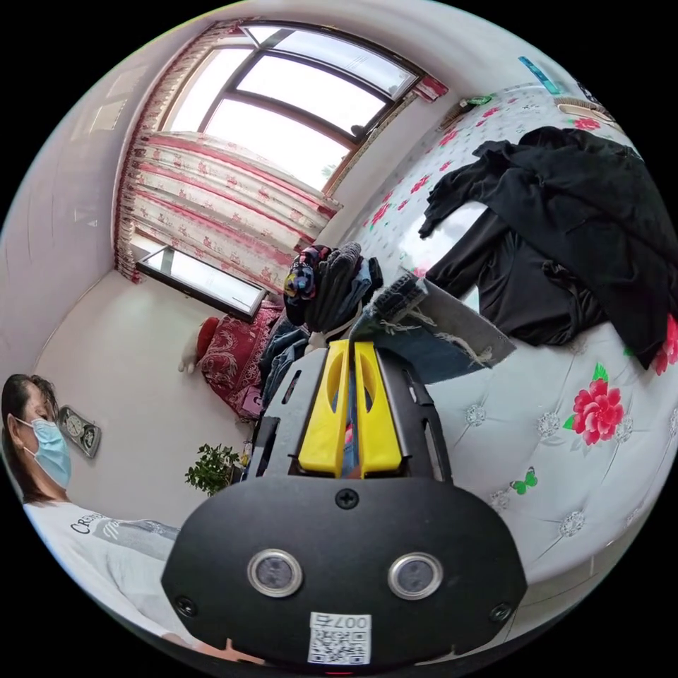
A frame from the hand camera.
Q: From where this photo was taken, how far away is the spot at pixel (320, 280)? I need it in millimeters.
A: 905 mm
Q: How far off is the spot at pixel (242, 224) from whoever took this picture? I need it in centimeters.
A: 179.2 cm
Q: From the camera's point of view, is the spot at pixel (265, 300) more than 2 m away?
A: yes
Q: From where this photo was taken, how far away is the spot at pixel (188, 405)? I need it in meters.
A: 1.684 m
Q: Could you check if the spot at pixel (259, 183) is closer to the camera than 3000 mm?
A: yes
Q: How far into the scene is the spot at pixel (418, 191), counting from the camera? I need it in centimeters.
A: 96.8 cm
